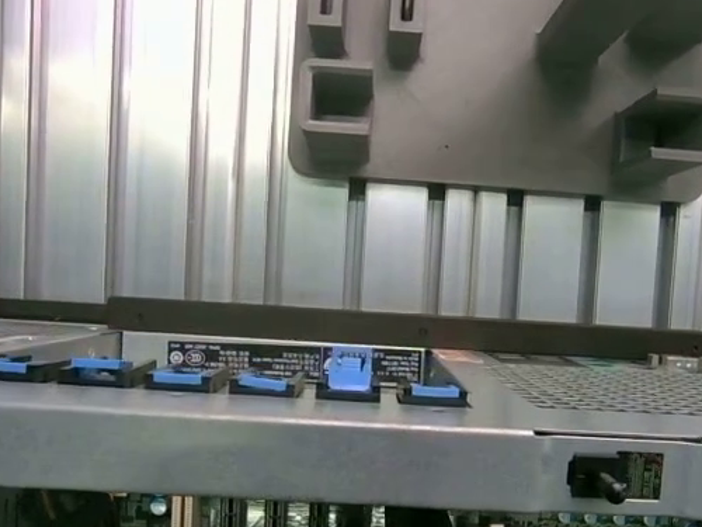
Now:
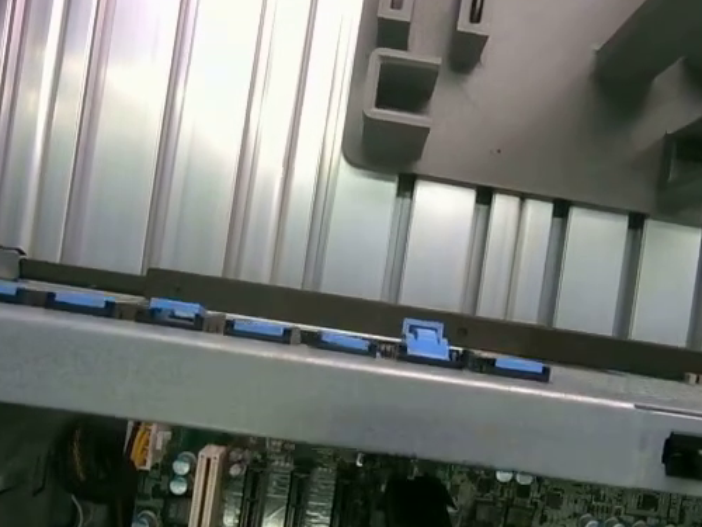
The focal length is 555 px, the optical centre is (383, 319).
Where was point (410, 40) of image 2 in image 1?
[346, 40]
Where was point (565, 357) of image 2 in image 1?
[527, 349]
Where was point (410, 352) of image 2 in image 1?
[331, 387]
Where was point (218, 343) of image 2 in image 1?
[130, 407]
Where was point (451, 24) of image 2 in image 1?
[384, 23]
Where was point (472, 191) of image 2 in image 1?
[423, 189]
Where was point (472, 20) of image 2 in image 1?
[404, 18]
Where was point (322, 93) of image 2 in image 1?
[264, 103]
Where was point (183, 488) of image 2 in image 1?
[163, 508]
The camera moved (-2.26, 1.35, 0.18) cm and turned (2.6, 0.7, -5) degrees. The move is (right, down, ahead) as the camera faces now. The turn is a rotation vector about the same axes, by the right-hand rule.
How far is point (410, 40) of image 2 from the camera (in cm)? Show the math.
In image 1: (346, 40)
Lens distortion: small
With the camera's turn undone = (346, 40) rotated by (-2.6, -0.7, 5) degrees = (363, 68)
Disparity in x = 363 - 410 = -47 px
Pixels from centre = 363 - 383 = -20 px
Depth = (focal length * move right - pixels from centre * move ahead) / disparity = (555 * (-2.26) - (-20) * 0.18) / (-47) = (-1254.3 - (-3.6)) / (-47) = -1250.7 / (-47) = 26.6 cm
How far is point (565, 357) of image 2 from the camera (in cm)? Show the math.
In image 1: (527, 349)
Lens distortion: small
With the camera's turn undone = (527, 349) rotated by (-2.6, -0.7, 5) degrees = (516, 386)
Disparity in x = 516 - 565 = -49 px
Pixels from centre = 516 - 383 = 133 px
Depth = (focal length * move right - pixels from centre * move ahead) / disparity = (555 * (-2.26) - 133 * 0.18) / (-49) = (-1254.3 - 23.94) / (-49) = -1278.24 / (-49) = 26.1 cm
